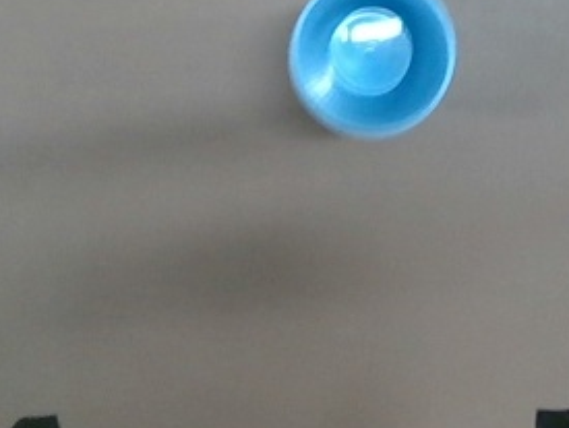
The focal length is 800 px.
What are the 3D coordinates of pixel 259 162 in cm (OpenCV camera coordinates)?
(-1.5, -3.4, 52.1)

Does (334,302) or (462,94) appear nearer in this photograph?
(462,94)

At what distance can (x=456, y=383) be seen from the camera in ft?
1.77

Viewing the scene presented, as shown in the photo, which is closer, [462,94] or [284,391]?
[462,94]

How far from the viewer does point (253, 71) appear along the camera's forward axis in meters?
0.51

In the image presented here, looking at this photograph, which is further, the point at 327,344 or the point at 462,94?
the point at 327,344

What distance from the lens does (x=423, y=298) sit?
529 mm

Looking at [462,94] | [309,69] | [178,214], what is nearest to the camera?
[309,69]

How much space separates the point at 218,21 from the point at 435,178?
17.1 cm

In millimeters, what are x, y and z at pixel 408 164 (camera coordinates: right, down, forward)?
(80, -32, 511)

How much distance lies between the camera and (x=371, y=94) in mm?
488

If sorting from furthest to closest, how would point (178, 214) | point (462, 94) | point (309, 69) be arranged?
1. point (178, 214)
2. point (462, 94)
3. point (309, 69)

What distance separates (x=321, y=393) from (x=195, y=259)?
12.4 cm

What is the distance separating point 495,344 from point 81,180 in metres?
0.29

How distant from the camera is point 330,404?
0.55 meters

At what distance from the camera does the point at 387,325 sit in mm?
536

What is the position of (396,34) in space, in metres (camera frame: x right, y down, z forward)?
(0.068, -0.110, 0.477)

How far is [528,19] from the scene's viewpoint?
1.586 ft

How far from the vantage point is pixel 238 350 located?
1.803ft

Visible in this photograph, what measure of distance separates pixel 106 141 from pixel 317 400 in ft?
0.73

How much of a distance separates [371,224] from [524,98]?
12.7 cm

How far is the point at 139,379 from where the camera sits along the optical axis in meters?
0.56

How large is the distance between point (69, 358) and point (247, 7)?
0.26m
